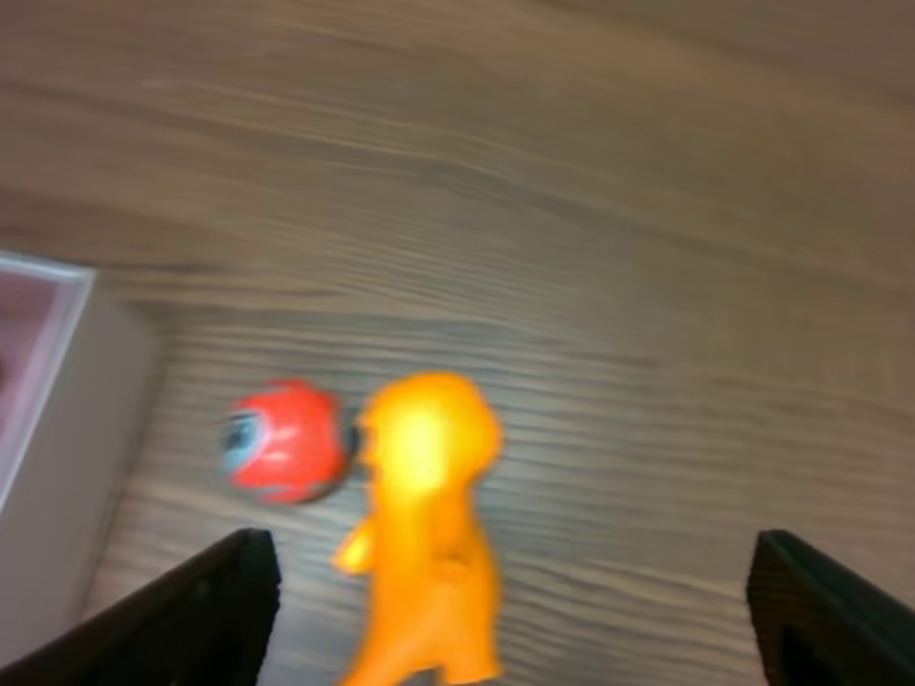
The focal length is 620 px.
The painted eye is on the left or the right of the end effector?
left
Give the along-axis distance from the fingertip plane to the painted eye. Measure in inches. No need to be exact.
6
